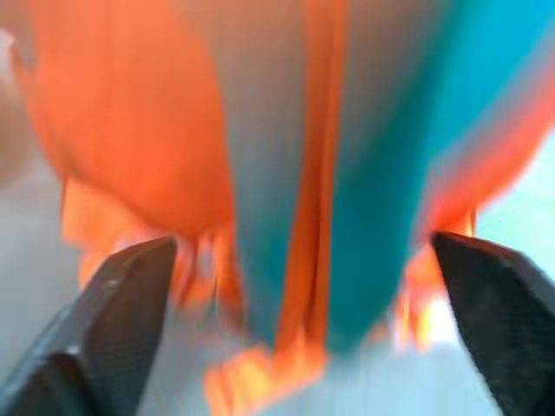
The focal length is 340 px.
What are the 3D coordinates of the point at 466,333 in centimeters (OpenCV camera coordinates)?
(4.9, 3.2, 8.6)

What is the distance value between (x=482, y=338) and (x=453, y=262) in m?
0.02

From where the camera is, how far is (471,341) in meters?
0.08

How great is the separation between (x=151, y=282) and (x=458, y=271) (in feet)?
0.26

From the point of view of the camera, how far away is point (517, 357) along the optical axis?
0.07 m

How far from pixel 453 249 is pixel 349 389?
0.13 metres

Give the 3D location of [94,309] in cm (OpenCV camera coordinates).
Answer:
(-3.3, 1.9, 6.2)

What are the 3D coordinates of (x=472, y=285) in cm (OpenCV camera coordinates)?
(4.9, 1.9, 8.4)

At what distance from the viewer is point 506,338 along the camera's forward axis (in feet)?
0.23

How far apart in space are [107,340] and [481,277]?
8.2 centimetres

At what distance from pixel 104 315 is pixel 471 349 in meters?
0.08

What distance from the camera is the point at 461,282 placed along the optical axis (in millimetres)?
88

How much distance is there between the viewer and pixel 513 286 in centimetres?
6.8

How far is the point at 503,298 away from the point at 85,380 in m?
0.08

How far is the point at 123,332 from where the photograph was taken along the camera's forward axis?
0.229 feet

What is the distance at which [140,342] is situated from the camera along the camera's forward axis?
77 mm

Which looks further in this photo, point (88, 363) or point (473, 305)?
point (473, 305)

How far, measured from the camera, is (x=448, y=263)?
94 millimetres

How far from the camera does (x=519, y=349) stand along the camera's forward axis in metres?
0.07
